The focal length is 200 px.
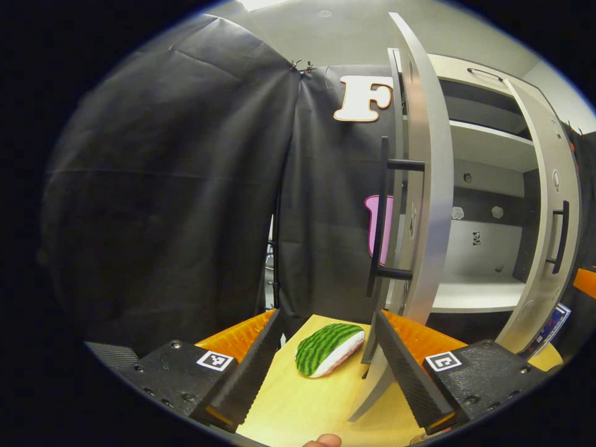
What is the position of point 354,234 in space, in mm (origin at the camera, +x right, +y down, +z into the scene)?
(201, 47, 684)

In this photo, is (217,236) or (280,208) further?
(280,208)

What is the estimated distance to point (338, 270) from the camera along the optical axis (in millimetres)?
727

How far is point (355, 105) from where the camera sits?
635mm

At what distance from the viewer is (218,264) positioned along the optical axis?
1.688 feet

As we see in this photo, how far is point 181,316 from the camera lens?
1.318 feet

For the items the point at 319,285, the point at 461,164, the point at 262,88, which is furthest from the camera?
the point at 319,285

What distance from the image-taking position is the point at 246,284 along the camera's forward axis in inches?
23.96

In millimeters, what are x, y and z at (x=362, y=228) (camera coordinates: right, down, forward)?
(224, 18, 668)

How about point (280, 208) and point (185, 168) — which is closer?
point (185, 168)

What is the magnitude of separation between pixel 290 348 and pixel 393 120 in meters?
0.989

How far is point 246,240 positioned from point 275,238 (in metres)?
0.166

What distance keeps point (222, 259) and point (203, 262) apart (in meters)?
0.067

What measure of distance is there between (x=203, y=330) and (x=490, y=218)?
3.181 ft

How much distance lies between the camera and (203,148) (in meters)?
0.450

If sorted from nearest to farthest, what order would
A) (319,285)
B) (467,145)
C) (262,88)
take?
(467,145), (262,88), (319,285)

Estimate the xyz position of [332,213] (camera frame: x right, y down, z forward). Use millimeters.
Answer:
(125, -40, 718)

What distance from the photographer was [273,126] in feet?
2.116

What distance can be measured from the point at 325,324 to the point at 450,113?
101.9cm

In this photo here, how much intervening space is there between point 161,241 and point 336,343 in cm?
52.6

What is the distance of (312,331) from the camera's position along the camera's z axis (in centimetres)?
66.2

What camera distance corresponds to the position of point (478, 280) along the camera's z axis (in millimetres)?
404

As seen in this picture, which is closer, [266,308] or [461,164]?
[461,164]
